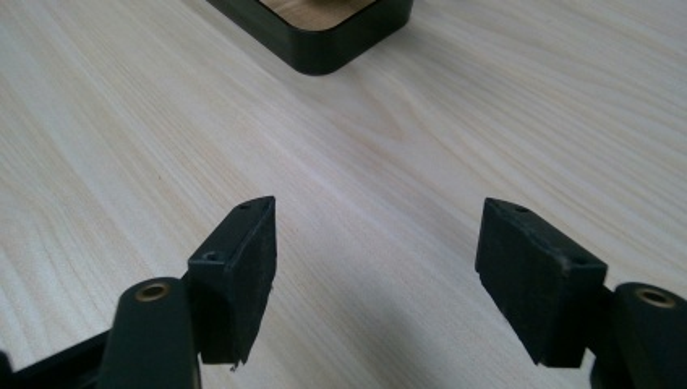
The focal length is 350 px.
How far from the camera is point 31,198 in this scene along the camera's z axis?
163 mm

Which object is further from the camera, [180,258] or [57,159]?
[57,159]

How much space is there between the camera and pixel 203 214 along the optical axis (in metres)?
0.161

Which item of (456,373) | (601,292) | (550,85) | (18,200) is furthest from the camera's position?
(550,85)

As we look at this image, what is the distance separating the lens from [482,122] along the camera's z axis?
194mm

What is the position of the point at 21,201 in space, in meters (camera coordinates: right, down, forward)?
(-0.149, 0.003, 0.162)

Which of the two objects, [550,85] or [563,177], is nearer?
[563,177]

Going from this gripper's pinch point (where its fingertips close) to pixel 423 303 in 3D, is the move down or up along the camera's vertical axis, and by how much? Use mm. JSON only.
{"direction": "down", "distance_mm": 39}

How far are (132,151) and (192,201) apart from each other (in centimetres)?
4.6

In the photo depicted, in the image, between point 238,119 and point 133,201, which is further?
point 238,119

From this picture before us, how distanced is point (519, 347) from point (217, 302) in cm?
12.3

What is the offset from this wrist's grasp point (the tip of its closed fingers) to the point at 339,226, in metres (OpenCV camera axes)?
(-0.010, 0.008, 0.048)

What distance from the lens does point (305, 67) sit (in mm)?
202

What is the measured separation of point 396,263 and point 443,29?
165 mm

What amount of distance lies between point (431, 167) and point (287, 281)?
89 millimetres

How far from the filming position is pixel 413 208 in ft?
0.544

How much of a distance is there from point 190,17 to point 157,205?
138 mm

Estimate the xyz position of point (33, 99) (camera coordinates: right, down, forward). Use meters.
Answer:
(-0.170, -0.052, 0.192)

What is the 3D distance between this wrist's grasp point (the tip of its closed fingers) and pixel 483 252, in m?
0.035

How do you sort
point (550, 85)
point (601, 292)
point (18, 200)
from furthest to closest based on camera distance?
point (550, 85) > point (18, 200) > point (601, 292)

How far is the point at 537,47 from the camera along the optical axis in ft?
0.741

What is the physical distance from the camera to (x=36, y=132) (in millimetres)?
181

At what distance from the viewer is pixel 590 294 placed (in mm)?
68

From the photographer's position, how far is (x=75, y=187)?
0.167 meters

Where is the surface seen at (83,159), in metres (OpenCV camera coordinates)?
(-0.129, -0.017, 0.174)

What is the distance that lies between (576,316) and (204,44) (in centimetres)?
23.0

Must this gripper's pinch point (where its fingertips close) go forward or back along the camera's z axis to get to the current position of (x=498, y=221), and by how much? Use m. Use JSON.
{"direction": "back", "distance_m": 0.022}
